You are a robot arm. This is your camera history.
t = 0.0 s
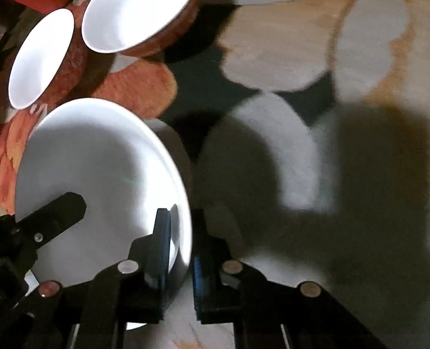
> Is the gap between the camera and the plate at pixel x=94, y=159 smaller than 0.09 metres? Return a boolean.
False
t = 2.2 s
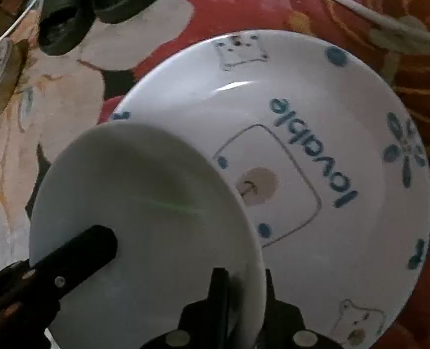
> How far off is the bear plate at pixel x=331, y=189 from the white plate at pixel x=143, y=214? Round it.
0.09 metres
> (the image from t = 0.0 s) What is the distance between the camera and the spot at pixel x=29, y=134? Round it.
0.25 metres
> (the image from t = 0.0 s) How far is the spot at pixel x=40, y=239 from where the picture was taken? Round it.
0.11 metres
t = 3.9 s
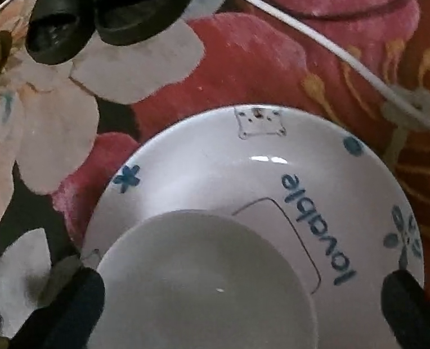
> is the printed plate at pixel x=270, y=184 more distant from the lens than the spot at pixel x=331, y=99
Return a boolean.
False
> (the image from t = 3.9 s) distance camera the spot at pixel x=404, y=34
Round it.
0.24 metres
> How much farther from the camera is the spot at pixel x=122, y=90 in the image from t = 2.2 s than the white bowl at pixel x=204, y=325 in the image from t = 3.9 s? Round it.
0.11 metres
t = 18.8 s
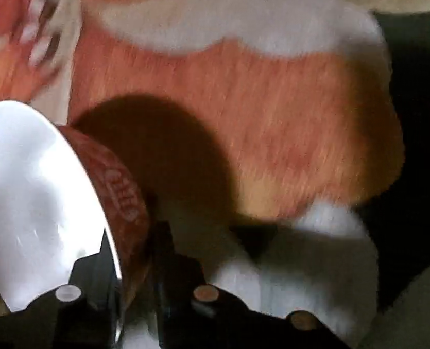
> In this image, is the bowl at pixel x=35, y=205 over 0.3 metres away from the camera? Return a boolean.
False
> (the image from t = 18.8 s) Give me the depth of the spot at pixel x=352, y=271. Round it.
0.12 metres
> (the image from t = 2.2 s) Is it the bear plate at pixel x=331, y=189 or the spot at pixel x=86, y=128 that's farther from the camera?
The spot at pixel x=86, y=128
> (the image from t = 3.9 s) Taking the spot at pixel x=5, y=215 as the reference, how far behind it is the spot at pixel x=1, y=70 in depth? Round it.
0.08 metres
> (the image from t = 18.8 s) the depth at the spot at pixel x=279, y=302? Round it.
0.13 metres
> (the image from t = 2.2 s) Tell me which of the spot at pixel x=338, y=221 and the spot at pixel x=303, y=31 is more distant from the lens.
The spot at pixel x=303, y=31
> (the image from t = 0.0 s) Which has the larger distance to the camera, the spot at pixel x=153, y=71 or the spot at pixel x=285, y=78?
The spot at pixel x=153, y=71
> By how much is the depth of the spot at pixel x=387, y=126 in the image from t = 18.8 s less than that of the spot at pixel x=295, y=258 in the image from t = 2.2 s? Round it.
0.03 metres
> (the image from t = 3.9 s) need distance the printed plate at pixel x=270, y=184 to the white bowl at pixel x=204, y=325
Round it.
0.09 metres
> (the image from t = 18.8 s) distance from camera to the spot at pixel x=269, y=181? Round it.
0.13 metres
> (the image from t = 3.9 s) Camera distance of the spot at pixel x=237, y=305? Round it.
0.16 metres
